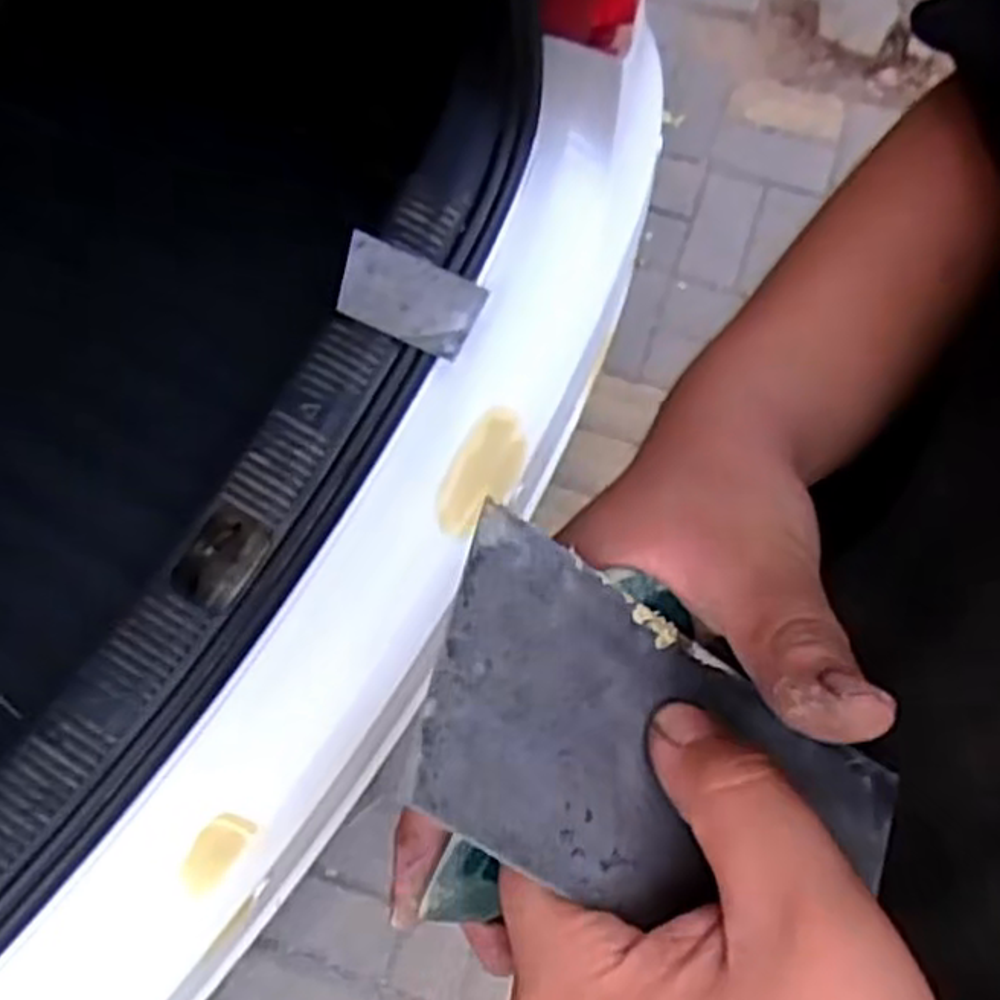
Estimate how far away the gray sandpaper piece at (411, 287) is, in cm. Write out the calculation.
Endpoints: (343, 269), (472, 327)
True span ≈ 12.3 cm
Span in pixels = √((472 - 343)² + (327 - 269)²) = 141 px
Focal length ≈ 1050 px
Depth = focal length × true span / span in pixels = 1050 × 12.3 / 141 = 91.6 cm
